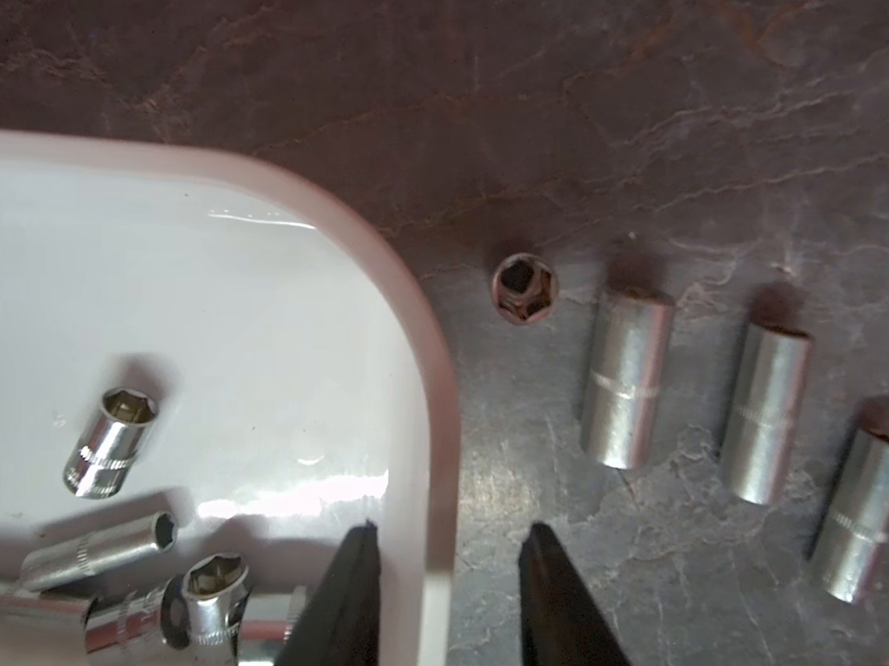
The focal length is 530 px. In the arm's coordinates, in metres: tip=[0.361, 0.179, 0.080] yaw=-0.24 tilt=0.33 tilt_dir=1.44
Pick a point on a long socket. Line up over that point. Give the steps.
Long socket: at (776, 352)
Where the gripper would land: (444, 562)
Gap right in the picture ≈ 0.091 m
Gap up in the picture ≈ 0.021 m
Picture right, in the arm's axes = (cos(yaw), sin(yaw)) = (cos(-0.24), sin(-0.24)) = (0.971, -0.238)
Picture up, in the arm's axes = (-sin(yaw), cos(yaw)) = (0.238, 0.971)
Move = gap right × picture right + gap up × picture up = 0.091 × (0.971, -0.238) + 0.021 × (0.238, 0.971) = (0.093, -0.001) m
Goal = tip + move = (0.361, 0.179) + (0.093, -0.001) = (0.454, 0.178) m
Length of the move = √(0.093² + (-0.001)²) = 0.093 m
Lined up before moving (within 0.02 m)? 0.093 ≥ 0.02, so no
